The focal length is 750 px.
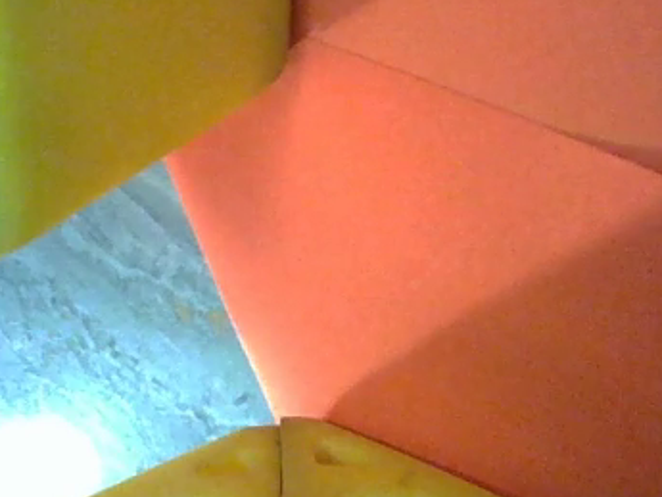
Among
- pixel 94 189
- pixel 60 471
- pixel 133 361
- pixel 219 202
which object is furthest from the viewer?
pixel 60 471

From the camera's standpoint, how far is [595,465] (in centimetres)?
7.4

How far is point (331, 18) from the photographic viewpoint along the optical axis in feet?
0.260

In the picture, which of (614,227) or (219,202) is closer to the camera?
(614,227)

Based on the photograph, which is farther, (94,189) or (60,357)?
(60,357)

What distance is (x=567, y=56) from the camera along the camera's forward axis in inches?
2.63

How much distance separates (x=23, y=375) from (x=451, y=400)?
9.7 centimetres

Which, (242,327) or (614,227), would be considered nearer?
(614,227)

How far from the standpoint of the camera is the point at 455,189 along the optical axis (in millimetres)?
76

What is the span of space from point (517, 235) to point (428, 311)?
0.013 metres

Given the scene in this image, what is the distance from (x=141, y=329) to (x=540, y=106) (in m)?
0.073

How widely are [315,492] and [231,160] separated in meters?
0.039

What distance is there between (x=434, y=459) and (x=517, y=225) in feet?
0.091

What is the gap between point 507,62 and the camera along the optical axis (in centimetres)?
7.0

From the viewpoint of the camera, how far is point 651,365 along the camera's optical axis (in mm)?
69

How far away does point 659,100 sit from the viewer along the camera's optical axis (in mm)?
64

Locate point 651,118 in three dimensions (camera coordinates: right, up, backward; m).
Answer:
(0.027, 0.011, -0.064)

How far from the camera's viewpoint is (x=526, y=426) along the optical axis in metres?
0.077

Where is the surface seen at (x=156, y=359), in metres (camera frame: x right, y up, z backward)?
(-0.027, -0.017, -0.117)

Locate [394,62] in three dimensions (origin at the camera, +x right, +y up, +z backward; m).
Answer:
(0.006, 0.019, -0.076)

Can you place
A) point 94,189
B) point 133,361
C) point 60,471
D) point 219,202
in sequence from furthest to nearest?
point 60,471, point 133,361, point 219,202, point 94,189

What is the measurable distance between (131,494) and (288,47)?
49mm

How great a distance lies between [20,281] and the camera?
136 mm
